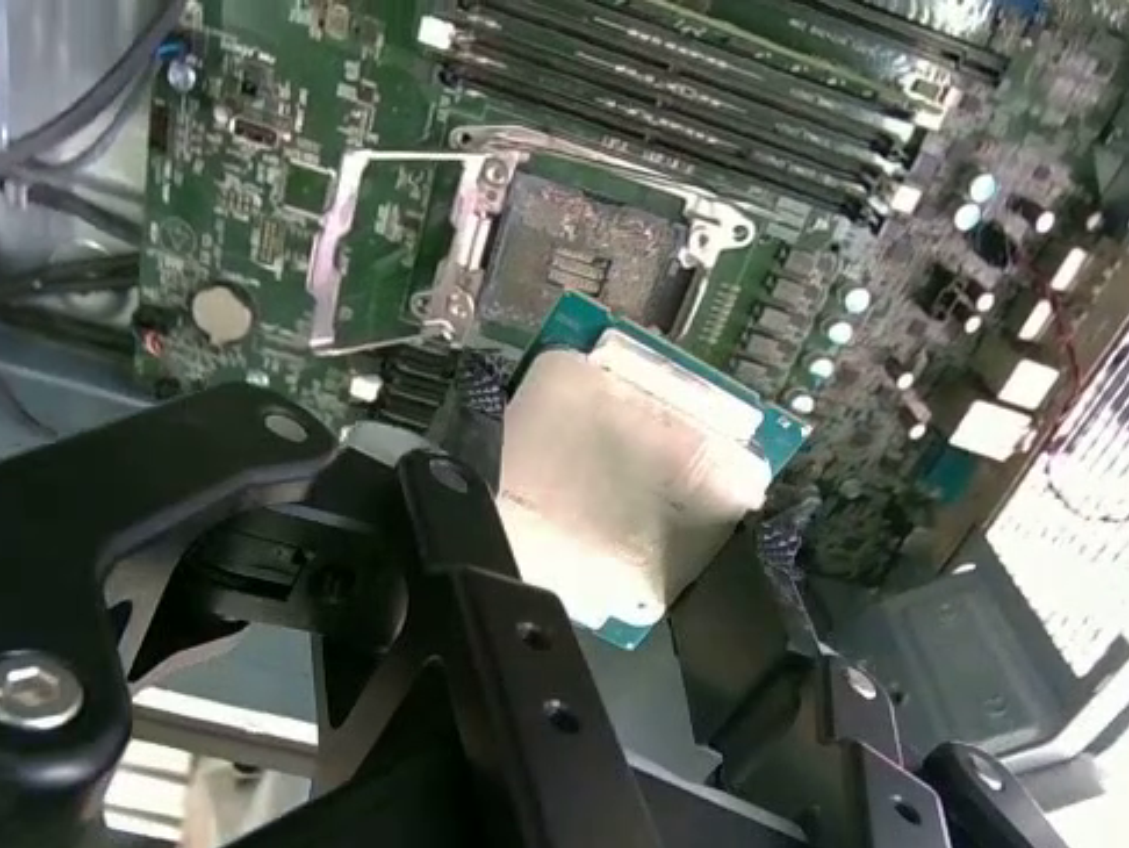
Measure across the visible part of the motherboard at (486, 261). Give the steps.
Real span ≈ 29.7 cm
Endpoints: (147, 239), (1024, 296)
Apparent span = √((1024 − 147)² + (296 − 239)²) = 879 px
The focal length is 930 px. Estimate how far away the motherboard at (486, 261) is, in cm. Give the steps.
Distance = focal length × real span / apparent span = 930 × 29.7 / 879 = 31.4 cm
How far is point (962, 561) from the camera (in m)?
0.33
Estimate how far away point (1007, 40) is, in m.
0.27
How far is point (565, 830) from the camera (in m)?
0.07
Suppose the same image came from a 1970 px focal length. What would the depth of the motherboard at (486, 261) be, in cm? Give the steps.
Distance = focal length × real span / apparent span = 1970 × 29.7 / 879 = 66.6 cm
